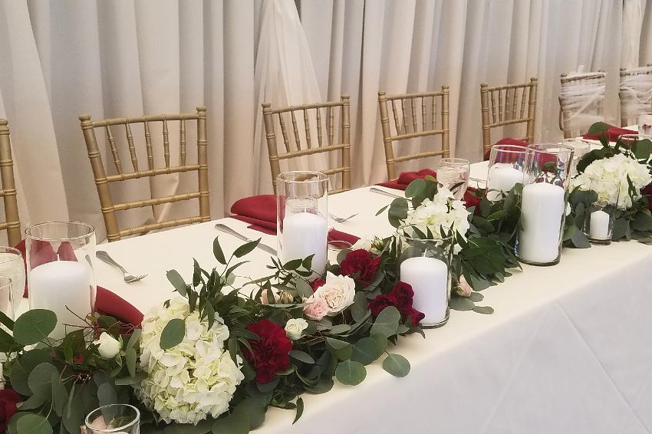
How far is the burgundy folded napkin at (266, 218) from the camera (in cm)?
150.2
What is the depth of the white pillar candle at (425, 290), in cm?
96.8
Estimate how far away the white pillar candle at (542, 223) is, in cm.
122.0
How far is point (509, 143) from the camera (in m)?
1.98
